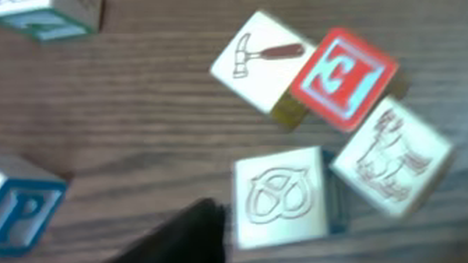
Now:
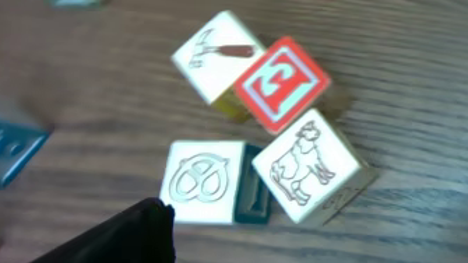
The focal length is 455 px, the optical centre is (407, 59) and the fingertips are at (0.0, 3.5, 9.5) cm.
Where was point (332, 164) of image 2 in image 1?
[424, 151]
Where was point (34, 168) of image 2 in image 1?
[59, 224]
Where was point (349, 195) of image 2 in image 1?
[436, 181]
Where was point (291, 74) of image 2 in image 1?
[352, 66]
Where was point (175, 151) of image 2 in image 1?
[240, 172]
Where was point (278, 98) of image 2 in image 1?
[345, 93]
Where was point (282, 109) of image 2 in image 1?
[352, 104]
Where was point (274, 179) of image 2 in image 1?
[363, 179]
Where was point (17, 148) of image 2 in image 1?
[37, 207]
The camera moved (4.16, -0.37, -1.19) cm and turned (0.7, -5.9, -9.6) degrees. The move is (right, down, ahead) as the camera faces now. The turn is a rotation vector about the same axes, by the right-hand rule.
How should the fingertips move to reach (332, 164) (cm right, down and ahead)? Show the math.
Match in image 1: (424, 151)
Lens distortion: small
With the camera's turn undone = (424, 151) rotated by (-0.7, 5.9, 9.6) degrees = (455, 163)
Shift in x = 455 - 332 = 123 px
Pixels from centre = 455 - 407 = 48 px
Depth = (focal length · move right - pixels from centre · move ahead) / shift = (455 · 4.16 - 48 · (-1.19)) / 123 = (1892.8 - (-57.12)) / 123 = 1949.92 / 123 = 15.9 cm
Right of the camera = (x - centre x) · depth / focal length = (332 - 407) · 15.9 / 455 = -2.6 cm
Down from the camera = (y - centre y) · depth / focal length = (164 - 59) · 15.9 / 455 = 3.7 cm
From the fingertips = (right, down, depth) - fingertips = (-2.6, 3.7, 15.9) - (0.0, 3.5, 9.5) = (-2.6, 0.2, 6.4) cm
Between the fingers? no
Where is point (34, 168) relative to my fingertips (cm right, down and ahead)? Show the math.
Match in image 1: (59, 224)
Lens distortion: small
With the camera's turn undone = (59, 224) rotated by (-0.7, 5.9, 9.6) degrees = (106, 166)
Shift in x = 106 - 34 = 72 px
Pixels from centre = 106 - 407 = -301 px
Depth = (focal length · move right - pixels from centre · move ahead) / shift = (455 · 4.16 - (-301) · (-1.19)) / 72 = (1892.8 - 358.19) / 72 = 1534.61 / 72 = 21.3 cm
Right of the camera ≈ -17.8 cm
Down from the camera ≈ 5.2 cm
From the fingertips = (right, down, depth) - fingertips = (-17.8, 5.2, 21.3) - (0.0, 3.5, 9.5) = (-17.8, 1.7, 11.8) cm
Between the fingers? no
